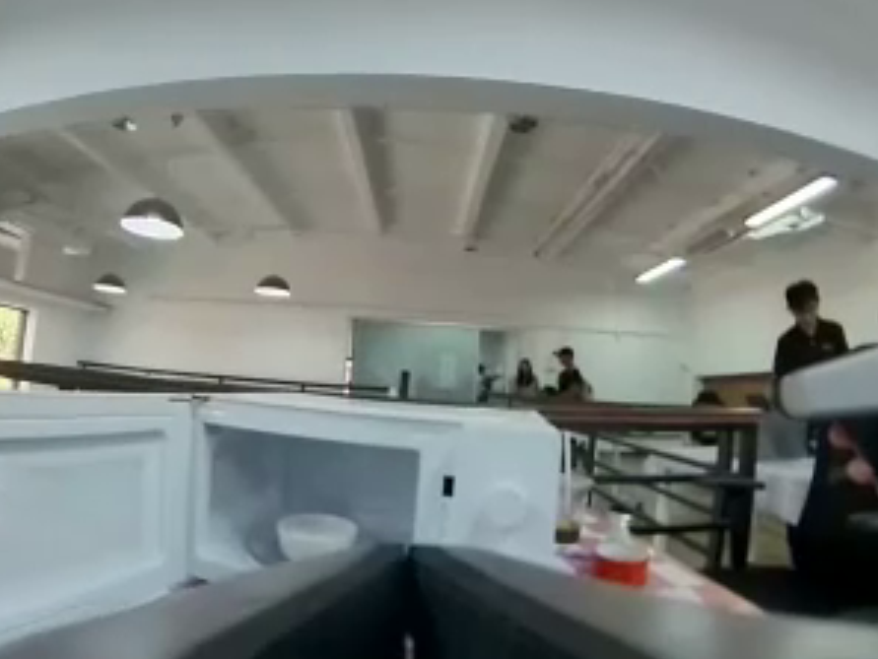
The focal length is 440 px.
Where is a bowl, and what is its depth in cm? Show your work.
Position in the image: (317, 533)
Endpoints: (279, 539), (356, 531)
Size in the image = √((356 − 279)² + (539 − 531)²) = 77 px
Real size ≈ 9.4 cm
Depth = focal length × real size / size in the image = 440 × 9.4 / 77 = 53.7 cm
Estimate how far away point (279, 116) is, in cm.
430.8
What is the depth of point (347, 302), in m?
5.753
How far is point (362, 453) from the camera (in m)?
0.732
